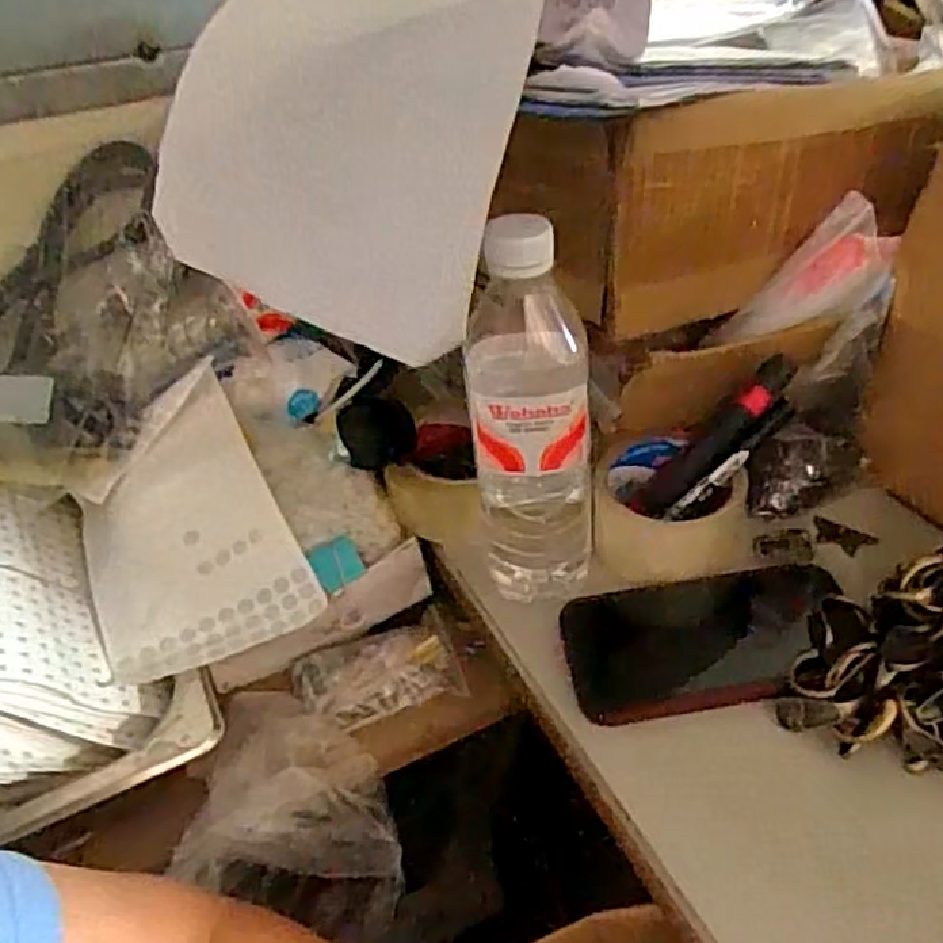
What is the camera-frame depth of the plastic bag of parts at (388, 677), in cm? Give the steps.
Edges: (302, 702), (453, 646)
Physical size across the view: about 10.3 cm
Apparent size = sqrt((453 - 302)^2 + (702 - 646)^2) = 161 px
Focal length: about 860 px
Depth = focal length * physical size / apparent size = 860 * 10.3 / 161 = 55.0 cm
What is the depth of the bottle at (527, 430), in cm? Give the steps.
Edges: (520, 213), (534, 600)
Physical size across the view: about 20.4 cm
Apparent size = sqrt((534 - 520)^2 + (600 - 213)^2) = 387 px
Depth = focal length * physical size / apparent size = 860 * 20.4 / 387 = 45.3 cm
